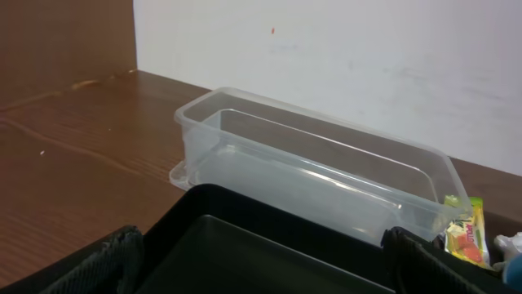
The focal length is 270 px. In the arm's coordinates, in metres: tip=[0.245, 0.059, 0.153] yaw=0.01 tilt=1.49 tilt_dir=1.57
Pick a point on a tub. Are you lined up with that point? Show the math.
Tub: pixel (318, 171)
Going straight down, the gripper lands: below the image
Gap right in the image ≈ 0.067 m
Gap up in the image ≈ 0.148 m
Image right, in the arm's axes = (cos(yaw), sin(yaw)) = (cos(0.01), sin(0.01)) = (1.000, 0.010)
Image up, in the arm's axes = (-sin(yaw), cos(yaw)) = (-0.010, 1.000)
Move = gap right × image right + gap up × image up = 0.067 × (1.000, 0.010) + 0.148 × (-0.010, 1.000) = (0.066, 0.149) m
New position = tip + move = (0.245, 0.059) + (0.066, 0.149) = (0.311, 0.208) m
Distance to move = √(0.066² + 0.149²) = 0.163 m
Lined up (within 0.02 m)? 0.163 ≥ 0.02, so no
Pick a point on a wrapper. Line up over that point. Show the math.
Wrapper: pixel (466, 236)
Going straight down, the gripper lands: below the image
Gap right in the image ≈ 0.288 m
Gap up in the image ≈ 0.165 m
Image right, in the arm's axes = (cos(yaw), sin(yaw)) = (cos(0.01), sin(0.01)) = (1.000, 0.010)
Image up, in the arm's axes = (-sin(yaw), cos(yaw)) = (-0.010, 1.000)
Move = gap right × image right + gap up × image up = 0.288 × (1.000, 0.010) + 0.165 × (-0.010, 1.000) = (0.286, 0.168) m
New position = tip + move = (0.245, 0.059) + (0.286, 0.168) = (0.531, 0.227) m
Distance to move = √(0.286² + 0.168²) = 0.332 m
Already lined up (within 0.02 m)? 0.332 ≥ 0.02, so no
